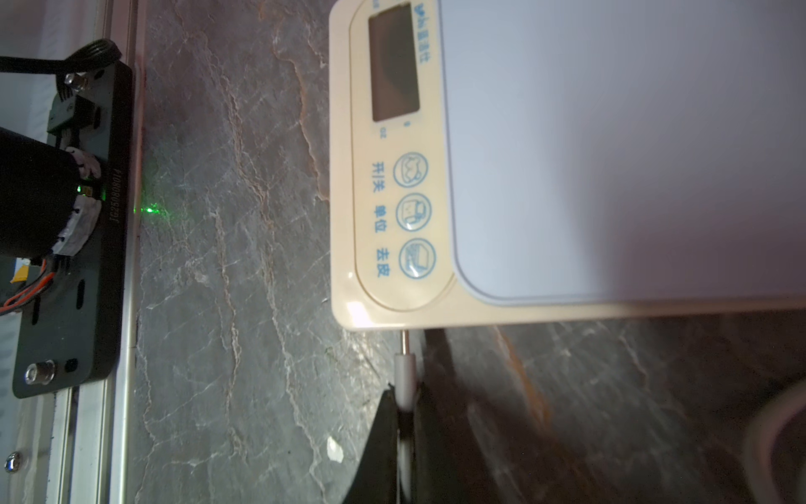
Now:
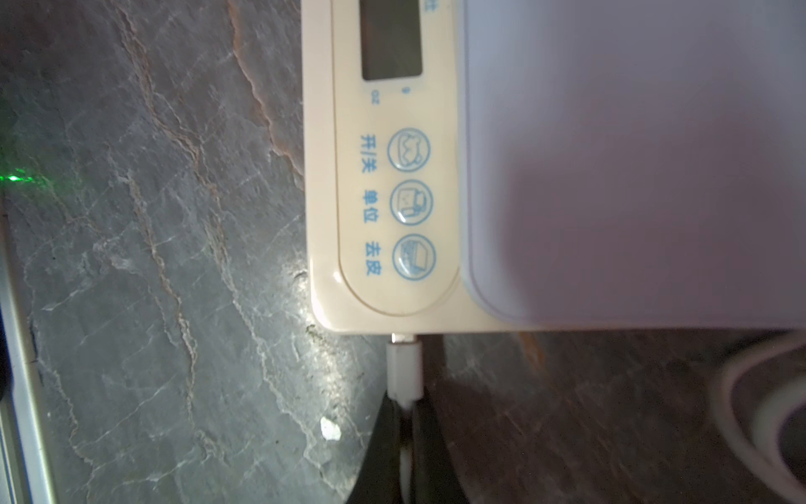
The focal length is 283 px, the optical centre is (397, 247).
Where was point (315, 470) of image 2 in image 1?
[317, 488]
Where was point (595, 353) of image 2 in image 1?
[610, 421]
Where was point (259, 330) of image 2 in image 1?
[288, 346]
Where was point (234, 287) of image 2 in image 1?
[274, 306]
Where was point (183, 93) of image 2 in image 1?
[261, 151]
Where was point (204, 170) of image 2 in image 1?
[267, 210]
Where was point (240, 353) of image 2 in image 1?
[271, 363]
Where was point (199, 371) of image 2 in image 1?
[239, 375]
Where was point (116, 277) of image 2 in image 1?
[195, 288]
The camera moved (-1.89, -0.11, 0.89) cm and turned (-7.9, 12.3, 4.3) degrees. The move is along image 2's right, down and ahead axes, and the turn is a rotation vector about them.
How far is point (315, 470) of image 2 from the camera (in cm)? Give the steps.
In image 1: (317, 488)
Lens distortion: small, but non-square pixels can throw off triangulation
Depth by eye: about 10.2 cm
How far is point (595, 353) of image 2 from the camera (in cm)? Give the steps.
In image 1: (610, 421)
Lens distortion: small, but non-square pixels can throw off triangulation
Depth by eye: about 9.5 cm
